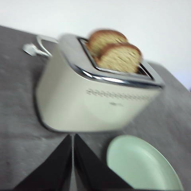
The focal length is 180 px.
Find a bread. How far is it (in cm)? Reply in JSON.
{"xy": [118, 57], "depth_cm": 35.5}
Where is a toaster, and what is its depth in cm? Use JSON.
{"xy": [94, 100], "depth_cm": 34.5}
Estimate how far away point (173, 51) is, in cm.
113.8
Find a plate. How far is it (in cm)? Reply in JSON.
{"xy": [141, 165], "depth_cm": 45.9}
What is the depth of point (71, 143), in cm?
10.8
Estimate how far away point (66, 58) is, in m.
0.320
